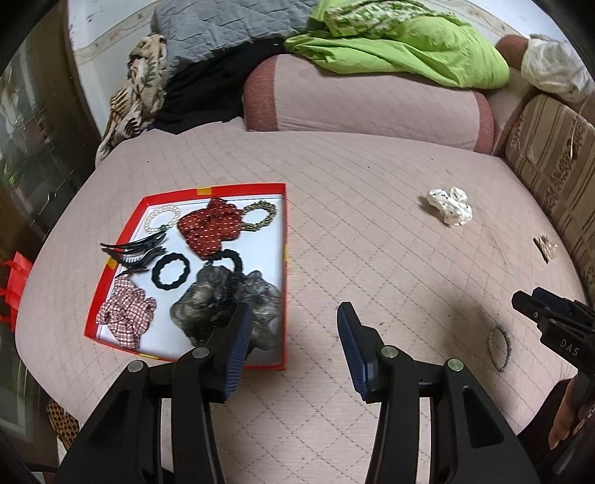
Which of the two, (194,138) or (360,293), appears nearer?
(360,293)

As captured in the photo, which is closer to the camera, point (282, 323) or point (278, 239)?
point (282, 323)

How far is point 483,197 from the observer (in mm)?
356

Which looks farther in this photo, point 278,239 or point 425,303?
point 278,239

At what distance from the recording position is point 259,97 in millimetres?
505

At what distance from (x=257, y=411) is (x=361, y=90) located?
66.3 centimetres

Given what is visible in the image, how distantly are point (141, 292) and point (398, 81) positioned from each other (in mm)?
716

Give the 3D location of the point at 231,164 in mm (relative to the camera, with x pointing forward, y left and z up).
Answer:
(435, 133, 173)

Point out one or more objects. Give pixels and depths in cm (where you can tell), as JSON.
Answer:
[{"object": "pearl bracelet", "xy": [160, 217]}, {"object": "red dotted bow", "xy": [210, 227], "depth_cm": 26.8}, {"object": "red bag", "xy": [15, 286]}, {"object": "grey scrunchie", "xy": [219, 308], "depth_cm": 19.8}, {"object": "black ring scrunchie", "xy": [171, 273]}, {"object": "red shallow box", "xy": [283, 260]}]

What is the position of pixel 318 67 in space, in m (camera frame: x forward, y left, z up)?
(0.455, -0.058, 0.472)

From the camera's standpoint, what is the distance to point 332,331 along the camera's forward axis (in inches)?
8.83

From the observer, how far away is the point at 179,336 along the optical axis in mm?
213

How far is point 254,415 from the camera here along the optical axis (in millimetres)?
170

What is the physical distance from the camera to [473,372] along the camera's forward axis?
174 millimetres

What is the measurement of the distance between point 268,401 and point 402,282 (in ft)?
0.671

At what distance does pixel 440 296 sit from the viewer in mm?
242

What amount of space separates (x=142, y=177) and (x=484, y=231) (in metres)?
0.727

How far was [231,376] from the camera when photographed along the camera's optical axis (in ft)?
0.225
